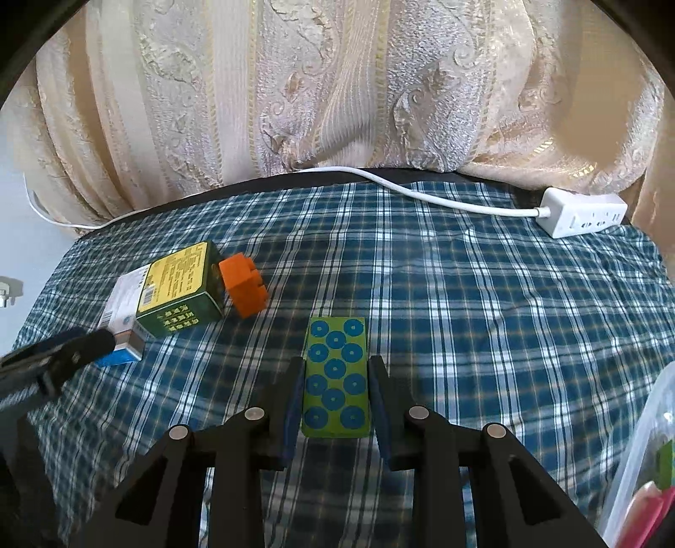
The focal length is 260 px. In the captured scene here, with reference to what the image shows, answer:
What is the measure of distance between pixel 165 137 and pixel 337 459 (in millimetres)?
420

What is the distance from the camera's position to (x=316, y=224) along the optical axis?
239 millimetres

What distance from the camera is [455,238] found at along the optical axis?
0.201m

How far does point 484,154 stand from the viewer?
22.4 centimetres

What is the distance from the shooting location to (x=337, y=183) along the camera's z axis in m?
0.287

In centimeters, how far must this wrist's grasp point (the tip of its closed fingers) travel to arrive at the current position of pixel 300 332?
4.5

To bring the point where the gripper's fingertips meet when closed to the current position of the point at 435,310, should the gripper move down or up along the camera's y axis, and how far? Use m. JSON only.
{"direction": "up", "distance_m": 0.028}

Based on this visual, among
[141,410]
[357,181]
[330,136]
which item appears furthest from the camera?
[357,181]

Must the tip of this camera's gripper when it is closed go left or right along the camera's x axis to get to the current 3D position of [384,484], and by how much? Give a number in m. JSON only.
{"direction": "right", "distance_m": 0.020}

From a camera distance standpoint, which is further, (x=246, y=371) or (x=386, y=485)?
(x=246, y=371)

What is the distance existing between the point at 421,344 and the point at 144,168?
1.514ft

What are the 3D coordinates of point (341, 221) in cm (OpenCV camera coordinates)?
(0.2, -7.0, 23.6)

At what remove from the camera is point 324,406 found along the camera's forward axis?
0.349 feet

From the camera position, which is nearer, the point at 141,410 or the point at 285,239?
the point at 141,410

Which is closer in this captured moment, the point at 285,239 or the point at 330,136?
the point at 285,239

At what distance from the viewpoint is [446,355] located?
0.139 meters

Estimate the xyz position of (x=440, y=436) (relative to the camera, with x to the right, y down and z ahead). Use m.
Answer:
(0.030, 0.041, 0.065)

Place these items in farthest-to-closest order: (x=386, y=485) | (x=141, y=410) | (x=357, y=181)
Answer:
(x=357, y=181) > (x=141, y=410) > (x=386, y=485)

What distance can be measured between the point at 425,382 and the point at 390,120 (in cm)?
24.2

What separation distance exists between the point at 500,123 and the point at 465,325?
0.245m

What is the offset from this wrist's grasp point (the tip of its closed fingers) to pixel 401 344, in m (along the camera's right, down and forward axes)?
(0.035, -0.009, 0.019)

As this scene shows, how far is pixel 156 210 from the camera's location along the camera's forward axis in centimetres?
35.3

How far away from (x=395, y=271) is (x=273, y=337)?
97mm

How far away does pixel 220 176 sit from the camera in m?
0.331

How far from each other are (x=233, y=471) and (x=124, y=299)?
221 millimetres

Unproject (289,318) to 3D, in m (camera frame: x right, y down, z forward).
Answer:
(-0.033, 0.015, 0.171)

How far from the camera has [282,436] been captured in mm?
70
